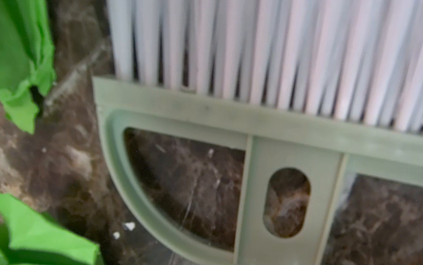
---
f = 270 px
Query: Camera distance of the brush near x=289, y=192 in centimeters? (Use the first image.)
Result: About 7.4 cm.
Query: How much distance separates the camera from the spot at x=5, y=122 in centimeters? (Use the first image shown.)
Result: About 10.3 cm from the camera.
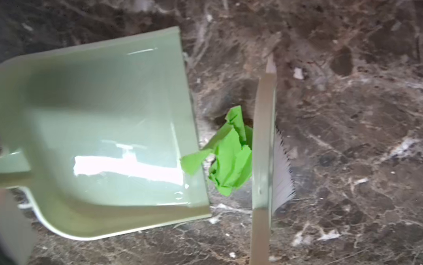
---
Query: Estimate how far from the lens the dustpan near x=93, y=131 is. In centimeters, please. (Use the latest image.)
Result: Depth: 21.8 cm.
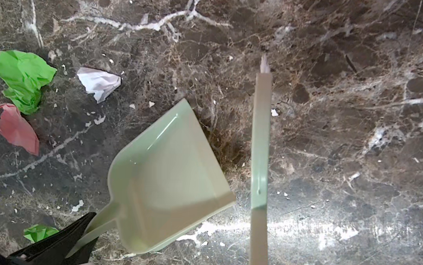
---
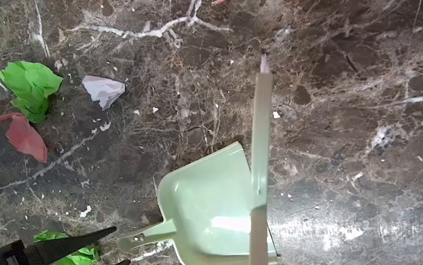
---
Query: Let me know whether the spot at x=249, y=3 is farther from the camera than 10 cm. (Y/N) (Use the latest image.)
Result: Y
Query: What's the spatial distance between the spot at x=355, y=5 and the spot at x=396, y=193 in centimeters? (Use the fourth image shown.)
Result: The distance is about 15.5 cm.
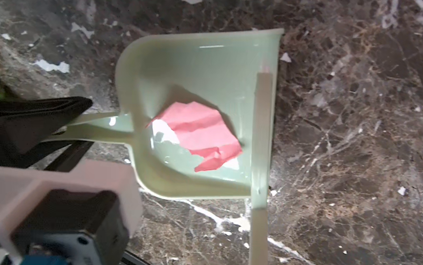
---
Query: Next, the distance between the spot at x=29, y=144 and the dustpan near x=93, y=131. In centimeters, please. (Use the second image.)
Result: I'd say 4.0 cm.
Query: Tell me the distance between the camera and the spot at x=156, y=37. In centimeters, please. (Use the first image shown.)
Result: 7.6 cm or so.
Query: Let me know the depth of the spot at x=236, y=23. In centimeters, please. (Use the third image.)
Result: I'd estimate 27.4 cm.
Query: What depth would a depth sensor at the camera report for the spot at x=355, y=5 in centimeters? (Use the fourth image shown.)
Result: 22.1 cm.
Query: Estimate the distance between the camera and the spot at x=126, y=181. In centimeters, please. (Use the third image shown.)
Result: 33.1 cm or so.
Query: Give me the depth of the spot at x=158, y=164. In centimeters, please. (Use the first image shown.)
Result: The spot at x=158, y=164 sits about 8.7 cm away.
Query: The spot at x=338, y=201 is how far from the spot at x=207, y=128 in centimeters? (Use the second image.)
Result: Estimated: 12.2 cm.
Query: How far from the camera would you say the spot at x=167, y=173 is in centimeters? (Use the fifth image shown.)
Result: Close to 24.5 cm.
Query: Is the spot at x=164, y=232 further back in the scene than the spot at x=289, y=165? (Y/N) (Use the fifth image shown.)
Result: Y
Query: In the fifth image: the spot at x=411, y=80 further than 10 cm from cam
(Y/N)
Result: Y
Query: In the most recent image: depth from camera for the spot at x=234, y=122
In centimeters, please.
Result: Depth: 22.4 cm.
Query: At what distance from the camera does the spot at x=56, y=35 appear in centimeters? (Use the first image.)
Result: 8.7 cm from the camera.
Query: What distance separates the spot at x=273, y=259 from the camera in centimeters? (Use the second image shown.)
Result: I'd say 23.2 cm.
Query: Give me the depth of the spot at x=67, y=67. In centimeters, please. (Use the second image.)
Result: Close to 20.6 cm.
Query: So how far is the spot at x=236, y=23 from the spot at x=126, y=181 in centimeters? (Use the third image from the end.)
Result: 20.5 cm or so.
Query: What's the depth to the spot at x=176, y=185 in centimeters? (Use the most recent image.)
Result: Looks like 24.3 cm.
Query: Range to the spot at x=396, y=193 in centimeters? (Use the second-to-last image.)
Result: Depth: 21.1 cm.
